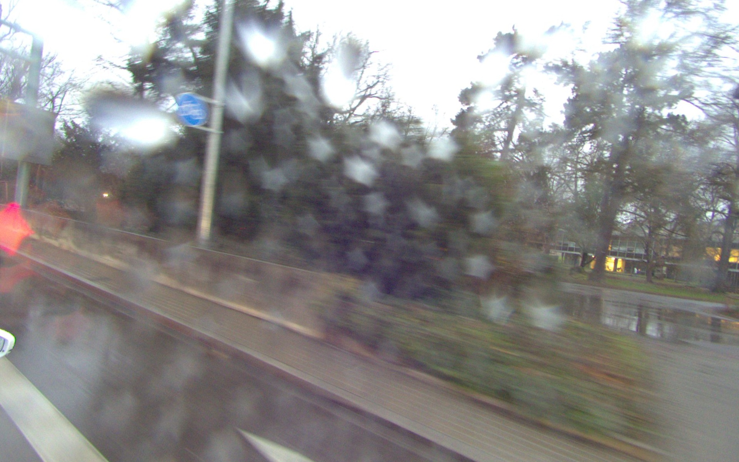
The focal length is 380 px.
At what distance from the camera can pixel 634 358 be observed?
5564 millimetres

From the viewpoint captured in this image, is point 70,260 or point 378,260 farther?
point 70,260

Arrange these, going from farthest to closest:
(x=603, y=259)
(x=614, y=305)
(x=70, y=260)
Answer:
(x=603, y=259)
(x=70, y=260)
(x=614, y=305)

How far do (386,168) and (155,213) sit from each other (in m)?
8.66

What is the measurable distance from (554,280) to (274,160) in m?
7.08

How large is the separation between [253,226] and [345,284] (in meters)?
3.94

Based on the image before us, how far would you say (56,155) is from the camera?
652 inches

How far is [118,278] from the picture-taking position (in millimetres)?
7469

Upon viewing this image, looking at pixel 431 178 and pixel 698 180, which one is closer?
pixel 431 178

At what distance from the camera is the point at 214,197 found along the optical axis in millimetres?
8753

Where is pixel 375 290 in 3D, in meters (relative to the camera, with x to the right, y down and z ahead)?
(0.06, 0.76, 6.10)

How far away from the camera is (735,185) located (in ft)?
47.1

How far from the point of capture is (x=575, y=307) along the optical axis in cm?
748

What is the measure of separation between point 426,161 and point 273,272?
2831 millimetres

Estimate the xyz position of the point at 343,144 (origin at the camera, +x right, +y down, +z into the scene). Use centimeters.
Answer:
(-44, -146, 599)

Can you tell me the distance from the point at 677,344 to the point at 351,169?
7.47m

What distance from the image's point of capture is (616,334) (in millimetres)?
5866

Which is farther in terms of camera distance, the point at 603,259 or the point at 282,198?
the point at 603,259

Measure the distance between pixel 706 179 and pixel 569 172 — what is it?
1334cm

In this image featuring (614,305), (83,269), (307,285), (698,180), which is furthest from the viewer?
(698,180)

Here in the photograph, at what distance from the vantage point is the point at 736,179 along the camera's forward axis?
15.6 meters

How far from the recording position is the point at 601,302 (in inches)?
1077

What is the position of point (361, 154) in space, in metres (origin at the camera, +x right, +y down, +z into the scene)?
(-0.16, -1.31, 6.02)
